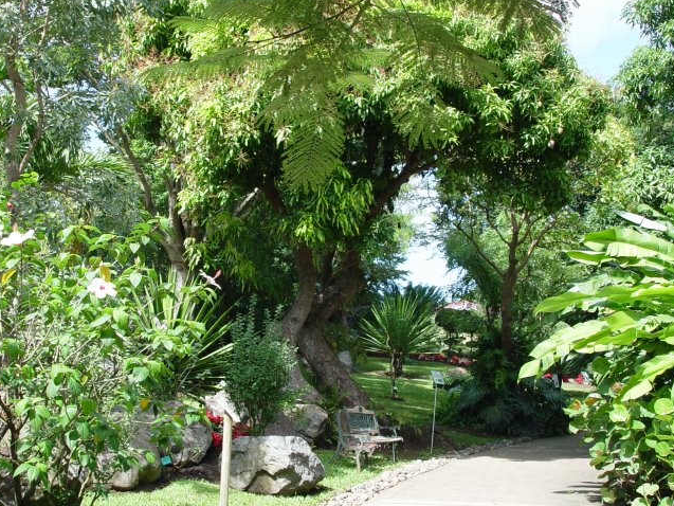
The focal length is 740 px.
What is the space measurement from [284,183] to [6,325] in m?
3.58

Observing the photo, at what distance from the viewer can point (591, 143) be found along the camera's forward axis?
472 inches

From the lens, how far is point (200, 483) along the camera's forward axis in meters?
8.33

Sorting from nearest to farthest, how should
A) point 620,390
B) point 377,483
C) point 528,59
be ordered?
point 620,390
point 377,483
point 528,59

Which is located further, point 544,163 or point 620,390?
point 544,163

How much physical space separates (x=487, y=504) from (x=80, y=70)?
6854 mm

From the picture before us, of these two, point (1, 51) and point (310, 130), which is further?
point (1, 51)

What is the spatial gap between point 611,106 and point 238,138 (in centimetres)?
624

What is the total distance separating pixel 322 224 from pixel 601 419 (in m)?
4.63

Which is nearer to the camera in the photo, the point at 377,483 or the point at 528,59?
the point at 377,483

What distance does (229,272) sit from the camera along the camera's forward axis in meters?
13.3

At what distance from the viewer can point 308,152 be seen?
1.43m

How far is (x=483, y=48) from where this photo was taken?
33.5 ft

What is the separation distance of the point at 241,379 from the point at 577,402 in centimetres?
408

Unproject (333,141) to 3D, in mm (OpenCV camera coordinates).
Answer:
(-6, -215, 1421)

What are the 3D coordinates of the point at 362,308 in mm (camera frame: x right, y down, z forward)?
(960, 2114, 28245)

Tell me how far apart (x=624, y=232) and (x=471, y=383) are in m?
9.46

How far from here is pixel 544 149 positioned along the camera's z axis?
11.6 meters

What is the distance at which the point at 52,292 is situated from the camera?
3.93 meters

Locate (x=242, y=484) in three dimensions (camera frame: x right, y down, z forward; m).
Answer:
(-1.04, 2.54, 8.12)

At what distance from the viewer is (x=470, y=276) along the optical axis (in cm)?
2073

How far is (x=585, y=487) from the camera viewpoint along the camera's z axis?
939cm

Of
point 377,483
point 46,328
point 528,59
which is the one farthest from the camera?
point 528,59
